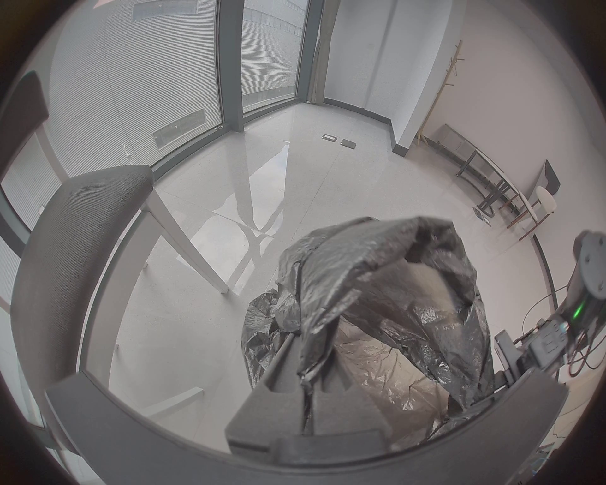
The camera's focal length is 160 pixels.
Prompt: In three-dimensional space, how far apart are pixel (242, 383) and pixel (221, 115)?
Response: Close to 1.658 meters.

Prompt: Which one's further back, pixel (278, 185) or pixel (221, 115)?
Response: Pixel (221, 115) is more distant.

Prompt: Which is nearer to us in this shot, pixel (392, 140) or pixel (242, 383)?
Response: Closer: pixel (242, 383)

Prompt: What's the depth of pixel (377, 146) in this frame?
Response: The camera is 1.305 meters from pixel (377, 146).

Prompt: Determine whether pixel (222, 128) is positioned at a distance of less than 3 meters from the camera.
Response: Yes

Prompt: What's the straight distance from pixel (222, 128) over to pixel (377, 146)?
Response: Approximately 1.353 meters.

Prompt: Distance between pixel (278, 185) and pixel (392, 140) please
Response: 1.527 meters or so.

